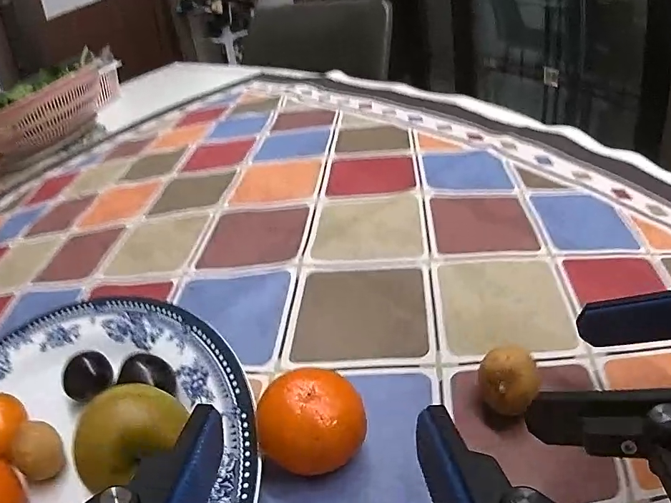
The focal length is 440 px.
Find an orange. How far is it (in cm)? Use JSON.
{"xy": [310, 415], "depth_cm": 14.5}
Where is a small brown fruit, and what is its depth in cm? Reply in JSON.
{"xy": [508, 376], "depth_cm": 15.4}
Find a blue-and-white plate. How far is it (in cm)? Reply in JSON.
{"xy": [23, 366], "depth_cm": 21.7}
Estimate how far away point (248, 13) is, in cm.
174.5
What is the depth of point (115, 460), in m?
0.129
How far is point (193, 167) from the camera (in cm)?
39.6
